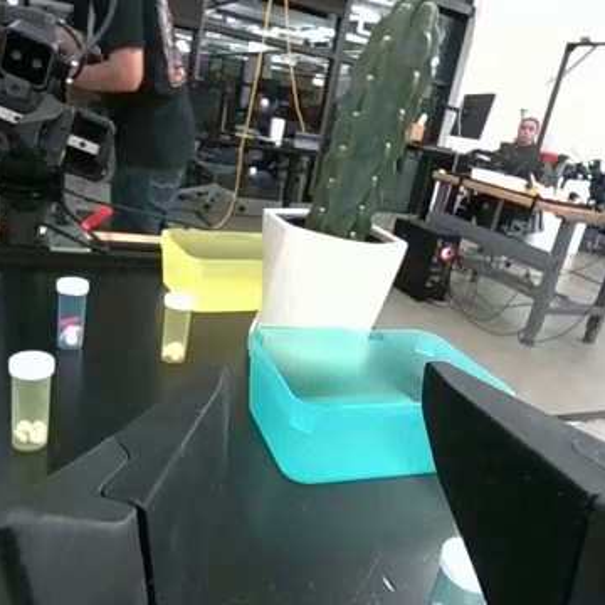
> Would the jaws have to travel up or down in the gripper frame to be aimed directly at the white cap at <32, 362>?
down
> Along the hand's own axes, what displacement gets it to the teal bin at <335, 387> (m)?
right by 0.033, down by 0.187 and forward by 0.329
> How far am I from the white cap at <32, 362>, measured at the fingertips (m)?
0.286
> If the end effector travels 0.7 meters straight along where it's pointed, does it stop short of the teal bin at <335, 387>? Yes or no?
no
